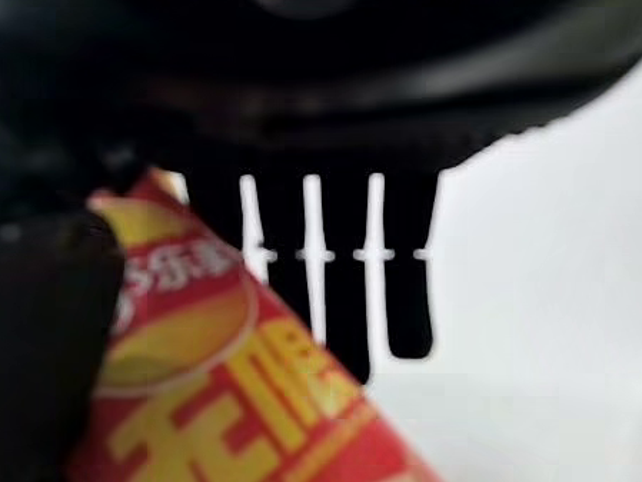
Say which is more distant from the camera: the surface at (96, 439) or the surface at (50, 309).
My answer is the surface at (96, 439).
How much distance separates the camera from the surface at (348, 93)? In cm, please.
Close to 6.3 cm.
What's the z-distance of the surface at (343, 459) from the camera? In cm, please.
7.6 cm from the camera.
